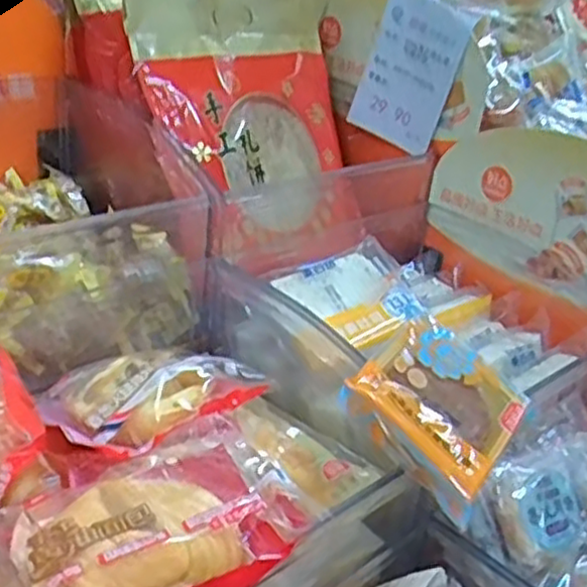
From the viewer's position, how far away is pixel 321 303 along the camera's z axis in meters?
0.627

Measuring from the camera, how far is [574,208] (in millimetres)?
700

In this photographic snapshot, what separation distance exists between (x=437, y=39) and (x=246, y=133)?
0.692 feet

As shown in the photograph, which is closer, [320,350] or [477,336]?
[320,350]

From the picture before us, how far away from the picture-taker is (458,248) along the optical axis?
0.791m

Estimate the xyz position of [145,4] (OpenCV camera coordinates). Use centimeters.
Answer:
(-12.6, -24.6, 65.2)

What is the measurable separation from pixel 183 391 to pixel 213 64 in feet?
1.155

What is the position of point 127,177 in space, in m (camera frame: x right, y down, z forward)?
(-0.163, -0.114, 0.745)

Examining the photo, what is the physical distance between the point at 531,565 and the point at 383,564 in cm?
9.8

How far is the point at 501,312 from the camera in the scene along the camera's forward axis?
75.4 cm

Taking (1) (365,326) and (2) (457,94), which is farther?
(2) (457,94)

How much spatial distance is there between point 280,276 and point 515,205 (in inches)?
9.85

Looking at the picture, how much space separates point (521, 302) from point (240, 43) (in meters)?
0.369

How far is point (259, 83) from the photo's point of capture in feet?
2.445

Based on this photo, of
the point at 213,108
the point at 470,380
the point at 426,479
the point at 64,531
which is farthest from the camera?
the point at 213,108

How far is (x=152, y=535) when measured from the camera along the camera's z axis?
33.8 cm

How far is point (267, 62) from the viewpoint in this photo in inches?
29.67

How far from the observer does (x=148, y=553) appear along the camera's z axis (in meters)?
0.331

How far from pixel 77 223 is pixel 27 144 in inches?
3.67

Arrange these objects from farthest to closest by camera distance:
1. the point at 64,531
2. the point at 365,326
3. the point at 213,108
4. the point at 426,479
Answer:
the point at 213,108 > the point at 365,326 > the point at 426,479 > the point at 64,531

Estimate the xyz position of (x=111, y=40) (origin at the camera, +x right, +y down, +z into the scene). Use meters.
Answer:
(-0.169, -0.234, 0.706)

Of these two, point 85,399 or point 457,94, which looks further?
point 457,94

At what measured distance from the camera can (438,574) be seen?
490 mm
